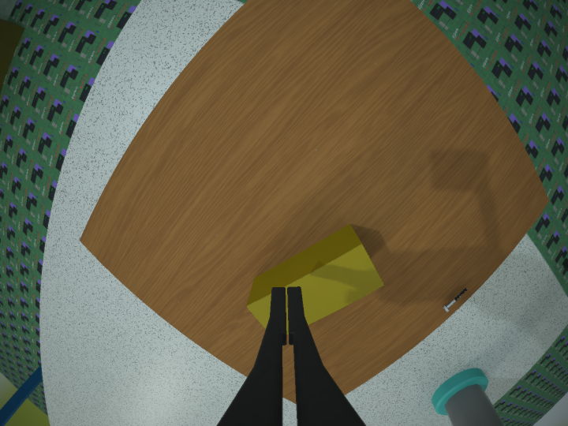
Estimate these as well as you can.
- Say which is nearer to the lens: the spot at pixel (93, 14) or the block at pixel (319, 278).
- the block at pixel (319, 278)
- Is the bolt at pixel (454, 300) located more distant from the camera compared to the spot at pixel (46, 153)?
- nope
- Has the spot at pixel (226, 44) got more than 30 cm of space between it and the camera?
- nope
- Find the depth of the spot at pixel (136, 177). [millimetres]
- 229 mm
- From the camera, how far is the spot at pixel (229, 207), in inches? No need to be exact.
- 9 in
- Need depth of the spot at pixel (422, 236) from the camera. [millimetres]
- 233 mm
